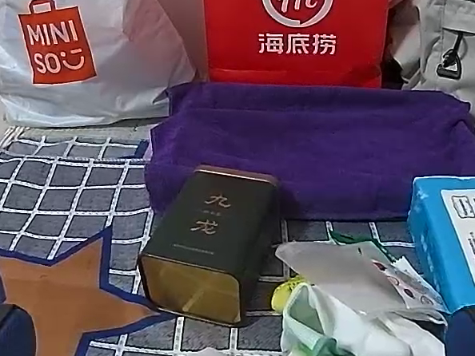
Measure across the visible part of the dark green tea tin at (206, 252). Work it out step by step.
Real size ~ 12.9 cm
Endpoints: (179, 314), (241, 173)
Size in the image = sqrt((241 - 179)**2 + (314 - 173)**2) = 154 px
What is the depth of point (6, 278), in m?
0.396
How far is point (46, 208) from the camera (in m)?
0.483
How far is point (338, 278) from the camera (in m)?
0.321
